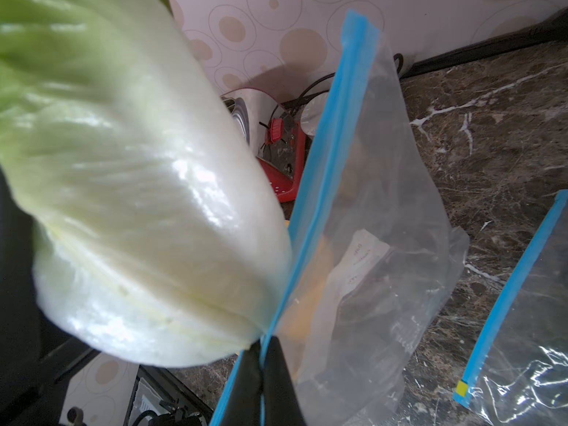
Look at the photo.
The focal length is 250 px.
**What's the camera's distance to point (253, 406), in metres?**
I'd say 0.062m.

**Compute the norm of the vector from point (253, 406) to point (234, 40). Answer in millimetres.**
About 640mm, straight-line.

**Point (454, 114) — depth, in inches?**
17.2in from the camera.

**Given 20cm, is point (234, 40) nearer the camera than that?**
no

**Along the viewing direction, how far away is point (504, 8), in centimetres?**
It's roughly 41.0cm from the lens.

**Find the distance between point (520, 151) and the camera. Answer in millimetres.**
380mm, roughly.

